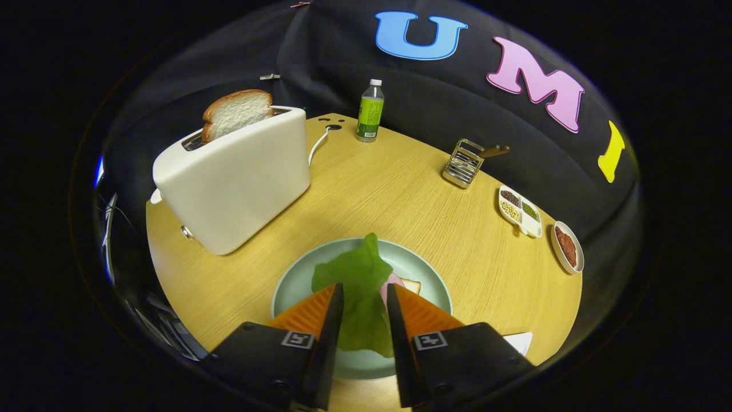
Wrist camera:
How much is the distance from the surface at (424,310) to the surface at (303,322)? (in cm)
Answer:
7.3 centimeters
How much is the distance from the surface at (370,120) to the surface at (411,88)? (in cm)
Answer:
24.0 centimeters
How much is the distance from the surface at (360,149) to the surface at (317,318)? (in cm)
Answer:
44.8 centimeters
